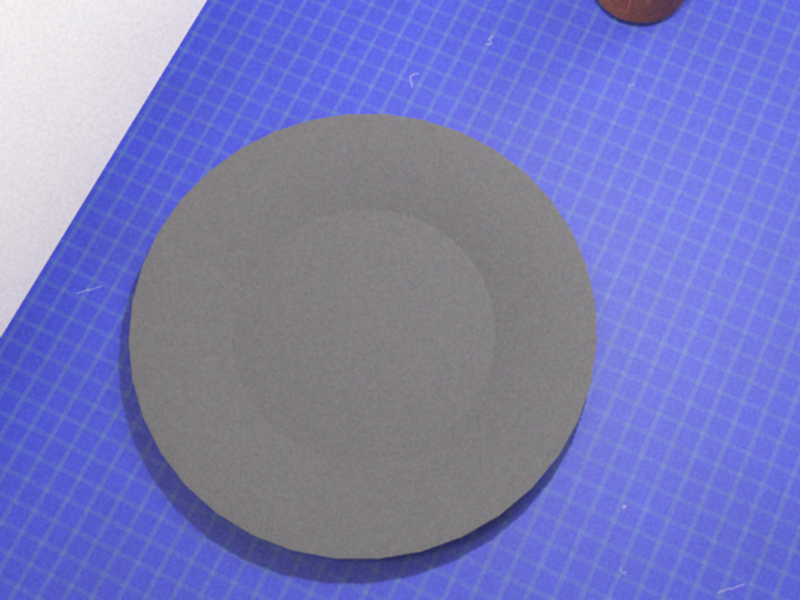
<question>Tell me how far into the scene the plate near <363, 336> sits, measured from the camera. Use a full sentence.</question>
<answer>The estimated depth of the plate near <363, 336> from the camera is 615 mm.</answer>
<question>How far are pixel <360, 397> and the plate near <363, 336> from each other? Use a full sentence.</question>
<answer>In the real scene, pixel <360, 397> and the plate near <363, 336> are separated by 32 mm, point to point.</answer>
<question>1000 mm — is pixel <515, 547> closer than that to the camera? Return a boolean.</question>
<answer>True</answer>
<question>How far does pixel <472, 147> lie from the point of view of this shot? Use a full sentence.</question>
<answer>In camera coordinates, pixel <472, 147> has a depth of 635 mm.</answer>
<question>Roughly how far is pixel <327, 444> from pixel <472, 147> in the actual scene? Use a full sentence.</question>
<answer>The straight-line distance between pixel <327, 444> and pixel <472, 147> is 172 mm.</answer>
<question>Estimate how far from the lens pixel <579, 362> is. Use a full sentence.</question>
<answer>The range from the camera to pixel <579, 362> is 595 mm.</answer>
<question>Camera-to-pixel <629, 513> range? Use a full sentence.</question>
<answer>From the viewpoint of this photo, pixel <629, 513> is 586 mm away.</answer>
